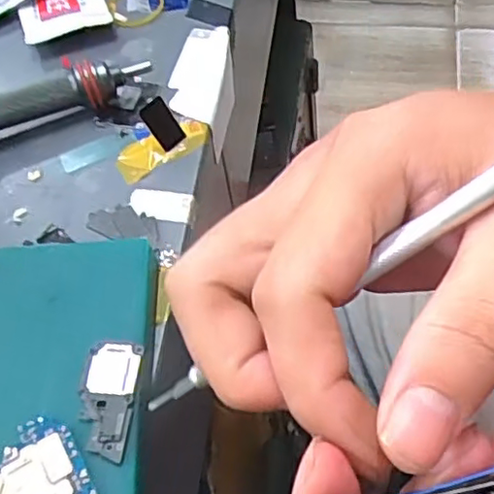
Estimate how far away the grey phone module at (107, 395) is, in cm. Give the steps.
Endpoints: (116, 342), (98, 455)
Real size ≈ 3.9 cm
Apparent size = √((116 − 98)² + (455 − 342)²) = 114 px
Focal length ≈ 620 px
Depth = focal length × real size / apparent size = 620 × 3.9 / 114 = 21.2 cm
